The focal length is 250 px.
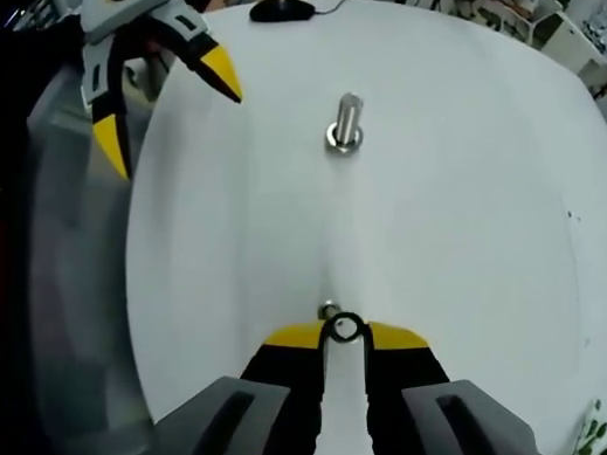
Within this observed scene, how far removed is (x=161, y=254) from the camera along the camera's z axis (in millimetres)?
219

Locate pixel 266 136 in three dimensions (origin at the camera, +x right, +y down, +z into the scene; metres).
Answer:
(-0.040, -0.094, 0.244)

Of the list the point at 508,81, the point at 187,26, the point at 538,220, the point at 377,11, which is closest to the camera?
the point at 187,26

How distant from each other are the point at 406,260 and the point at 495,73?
0.386 m

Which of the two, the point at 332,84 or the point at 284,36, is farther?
the point at 284,36

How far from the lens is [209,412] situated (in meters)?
0.049

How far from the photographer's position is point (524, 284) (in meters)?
0.191

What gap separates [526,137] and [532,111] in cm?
8.9

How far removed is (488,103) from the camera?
252mm

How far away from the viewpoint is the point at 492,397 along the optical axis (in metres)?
0.163

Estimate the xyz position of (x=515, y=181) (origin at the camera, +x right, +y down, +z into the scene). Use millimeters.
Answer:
(259, -55, 221)

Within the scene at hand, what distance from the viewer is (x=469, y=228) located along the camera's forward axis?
0.693 ft

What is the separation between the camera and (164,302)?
0.681 ft

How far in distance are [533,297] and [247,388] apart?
309mm

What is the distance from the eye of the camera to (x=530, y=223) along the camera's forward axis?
8.17 inches

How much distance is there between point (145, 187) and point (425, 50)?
431 millimetres

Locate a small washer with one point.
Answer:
(347, 328)

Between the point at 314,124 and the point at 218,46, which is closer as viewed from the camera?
the point at 218,46
